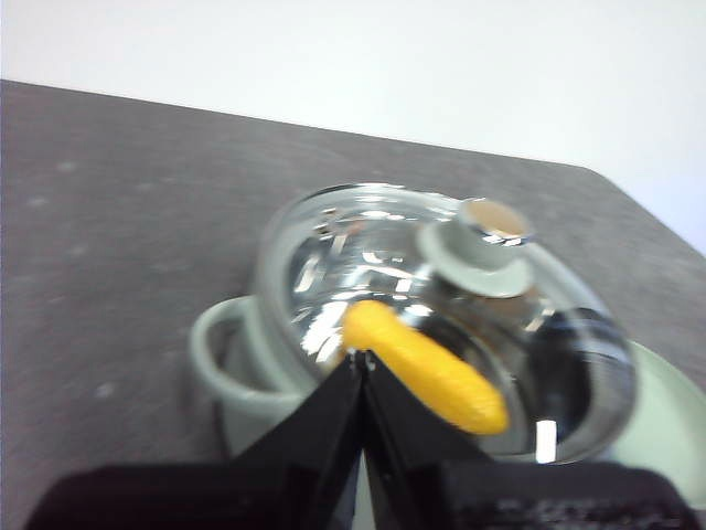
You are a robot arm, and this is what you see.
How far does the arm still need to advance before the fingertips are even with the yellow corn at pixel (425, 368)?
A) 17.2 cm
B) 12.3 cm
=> A)
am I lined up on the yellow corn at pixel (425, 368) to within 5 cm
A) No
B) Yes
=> A)
